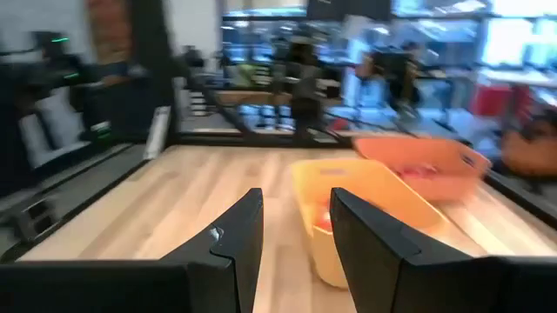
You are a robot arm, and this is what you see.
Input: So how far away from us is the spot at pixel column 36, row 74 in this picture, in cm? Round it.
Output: Relative to the camera, the spot at pixel column 36, row 74 sits at a depth of 77 centimetres.
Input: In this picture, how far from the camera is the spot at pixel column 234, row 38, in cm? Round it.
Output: From the lens, the spot at pixel column 234, row 38 is about 328 centimetres away.
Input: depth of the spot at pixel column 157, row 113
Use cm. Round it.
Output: From the viewpoint of this photo, the spot at pixel column 157, row 113 is 77 centimetres away.
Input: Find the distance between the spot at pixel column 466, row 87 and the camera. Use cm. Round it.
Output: The z-distance from the camera to the spot at pixel column 466, row 87 is 346 centimetres.
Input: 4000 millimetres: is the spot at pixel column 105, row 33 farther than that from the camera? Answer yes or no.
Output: no
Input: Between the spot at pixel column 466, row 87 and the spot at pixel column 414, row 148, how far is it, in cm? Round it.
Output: Going straight from the spot at pixel column 414, row 148 to the spot at pixel column 466, row 87 covers 363 centimetres.
